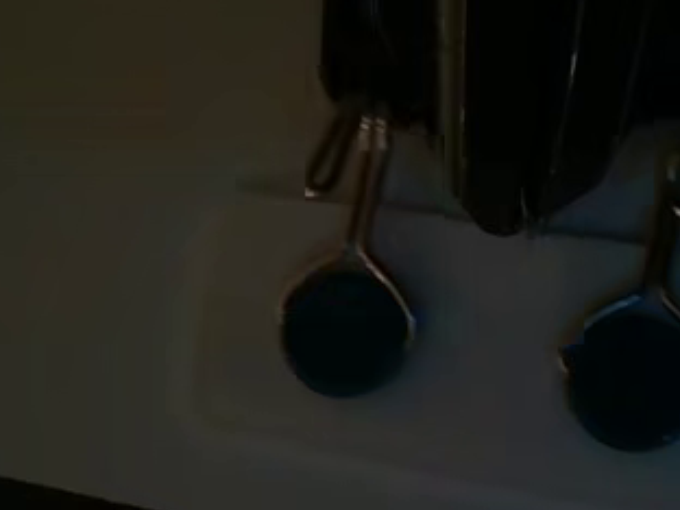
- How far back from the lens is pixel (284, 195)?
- 14.2 centimeters.
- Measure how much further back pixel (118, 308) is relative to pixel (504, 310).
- 2.3 centimeters.
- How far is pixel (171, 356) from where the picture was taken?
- 14.9 centimeters.
